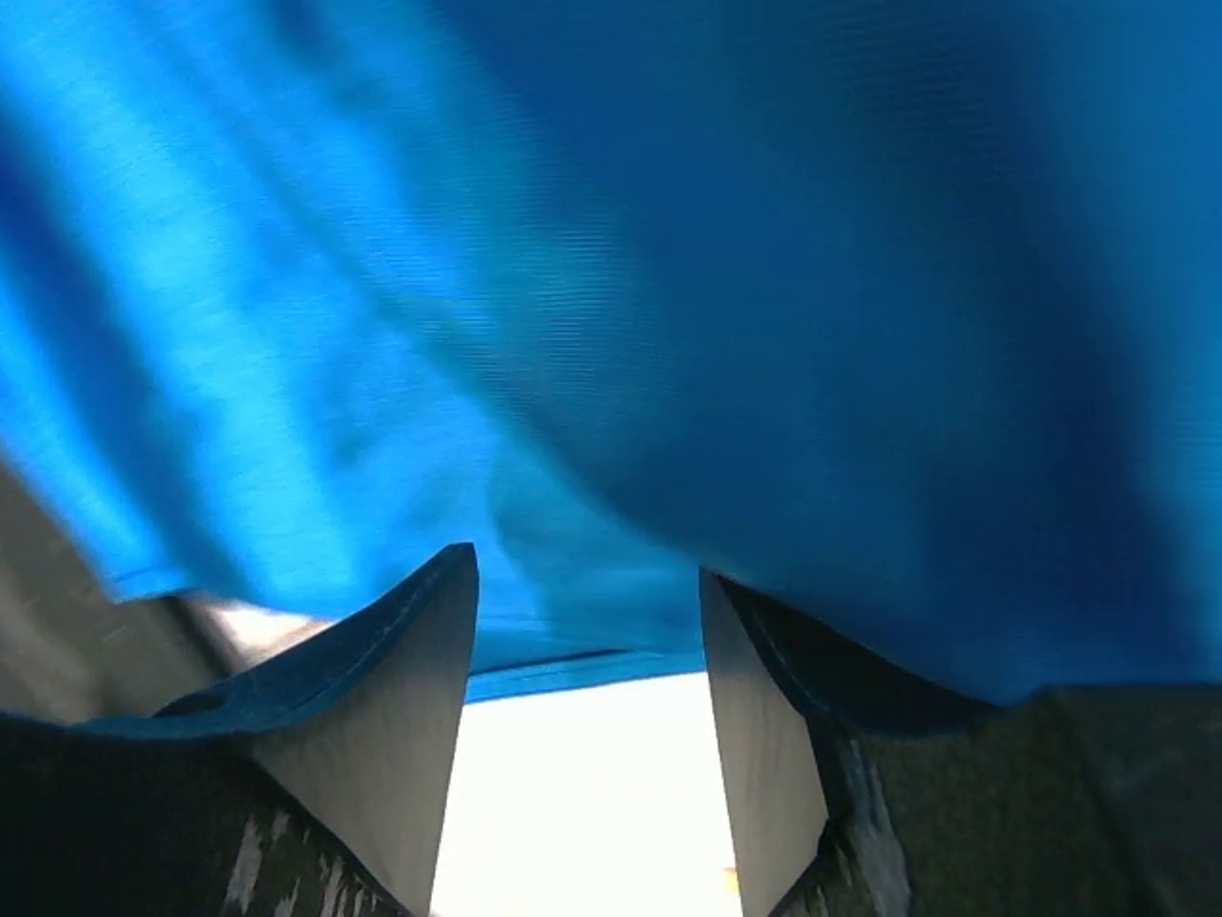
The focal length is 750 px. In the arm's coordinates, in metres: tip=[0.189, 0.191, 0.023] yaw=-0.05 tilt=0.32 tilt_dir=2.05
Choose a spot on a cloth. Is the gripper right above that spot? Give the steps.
Cloth: pixel (816, 300)
Where the gripper would land: (590, 546)
Gap right in the image ~ 0.036 m
Gap up in the image ~ 0.060 m
Image right, in the arm's axes = (cos(yaw), sin(yaw)) = (cos(-0.05), sin(-0.05)) = (0.999, -0.050)
Image up, in the arm's axes = (-sin(yaw), cos(yaw)) = (0.050, 0.999)
Move = gap right * image right + gap up * image up = 0.036 * (0.999, -0.050) + 0.060 * (0.050, 0.999) = (0.039, 0.058) m
Goal = tip + move = (0.189, 0.191) + (0.039, 0.058) = (0.228, 0.249) m
Distance to move = sqrt(0.039**2 + 0.058**2) = 0.070 m
Lined up (within 0.02 m)? 0.070 >= 0.02, so no
